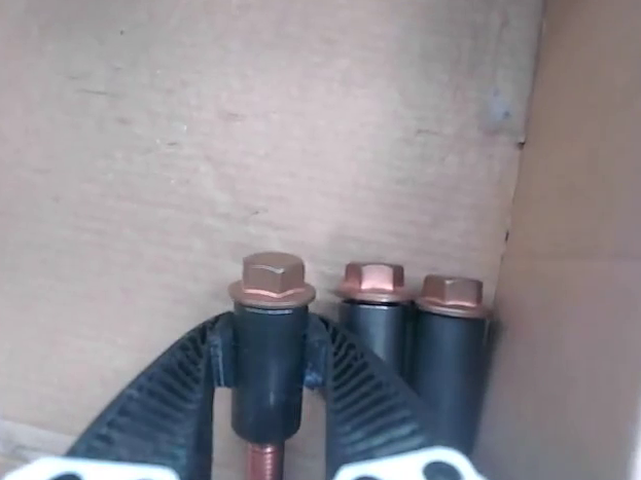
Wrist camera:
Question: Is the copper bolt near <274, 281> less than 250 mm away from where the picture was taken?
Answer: Yes

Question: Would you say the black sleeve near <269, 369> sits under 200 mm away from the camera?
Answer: Yes

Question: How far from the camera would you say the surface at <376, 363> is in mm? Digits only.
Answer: 102

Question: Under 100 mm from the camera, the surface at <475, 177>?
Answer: No

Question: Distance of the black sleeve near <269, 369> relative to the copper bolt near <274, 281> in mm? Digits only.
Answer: 22

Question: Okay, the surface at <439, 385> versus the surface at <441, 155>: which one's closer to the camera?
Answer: surface at <439, 385>

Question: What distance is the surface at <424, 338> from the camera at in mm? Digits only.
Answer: 136

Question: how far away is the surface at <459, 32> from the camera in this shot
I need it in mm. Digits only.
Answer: 161

